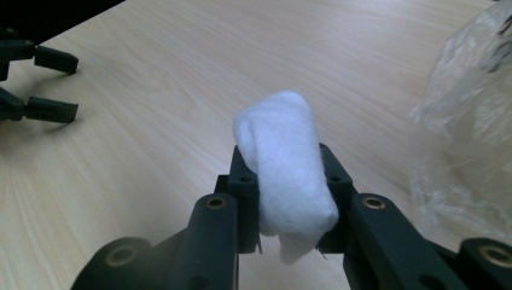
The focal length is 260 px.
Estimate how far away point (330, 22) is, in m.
0.33
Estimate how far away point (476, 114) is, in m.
0.14
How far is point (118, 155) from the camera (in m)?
0.25
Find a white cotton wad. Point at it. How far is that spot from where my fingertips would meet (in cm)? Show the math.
Where the fingertips would meet: at (276, 160), depth ≈ 11.2 cm
White cotton wad: at (275, 138), depth ≈ 8.9 cm
Ahead = object depth − fingertip depth = 8.9 − 11.2 = -2.3 cm
Right of the fingertips ≈ -0.2 cm
Down from the fingertips ≈ -0.9 cm
Distance = √(ahead² + right² + down²) = √((-2.3)² + (-0.2)² + (-0.9)²) = 2.5 cm
